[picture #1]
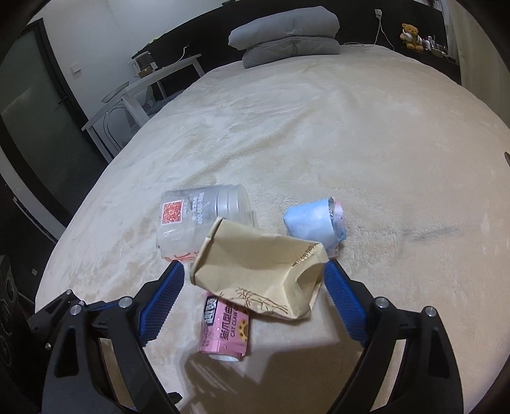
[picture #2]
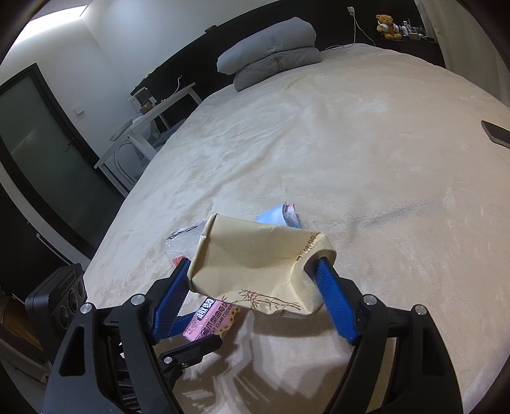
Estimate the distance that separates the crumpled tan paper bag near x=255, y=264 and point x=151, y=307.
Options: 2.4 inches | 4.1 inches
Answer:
2.4 inches
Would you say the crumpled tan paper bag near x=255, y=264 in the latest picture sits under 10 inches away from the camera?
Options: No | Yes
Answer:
Yes
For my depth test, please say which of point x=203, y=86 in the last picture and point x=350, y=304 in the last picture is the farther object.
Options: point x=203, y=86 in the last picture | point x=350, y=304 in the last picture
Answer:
point x=203, y=86 in the last picture
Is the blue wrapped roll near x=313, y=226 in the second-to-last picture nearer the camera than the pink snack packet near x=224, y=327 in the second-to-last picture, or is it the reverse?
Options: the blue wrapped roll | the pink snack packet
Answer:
the pink snack packet
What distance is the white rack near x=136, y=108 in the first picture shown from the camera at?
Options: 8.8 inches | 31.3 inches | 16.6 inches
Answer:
31.3 inches
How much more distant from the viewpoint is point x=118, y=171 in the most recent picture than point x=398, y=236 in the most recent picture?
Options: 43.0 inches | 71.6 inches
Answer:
43.0 inches
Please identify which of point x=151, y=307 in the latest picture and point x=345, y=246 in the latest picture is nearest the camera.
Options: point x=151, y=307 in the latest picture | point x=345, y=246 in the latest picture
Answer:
point x=151, y=307 in the latest picture
